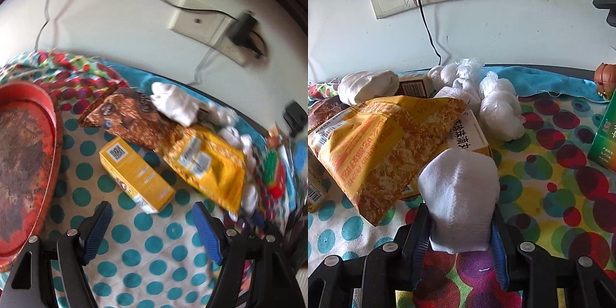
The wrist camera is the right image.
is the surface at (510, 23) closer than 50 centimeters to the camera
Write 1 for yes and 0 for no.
1
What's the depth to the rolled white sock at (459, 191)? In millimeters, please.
Around 95 millimeters
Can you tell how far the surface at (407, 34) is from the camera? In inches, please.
Around 11.6 inches
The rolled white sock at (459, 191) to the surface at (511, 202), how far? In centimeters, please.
Around 5.7 centimeters
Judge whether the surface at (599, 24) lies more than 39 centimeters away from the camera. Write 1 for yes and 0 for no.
0
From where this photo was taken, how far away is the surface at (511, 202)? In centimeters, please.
Around 13.6 centimeters
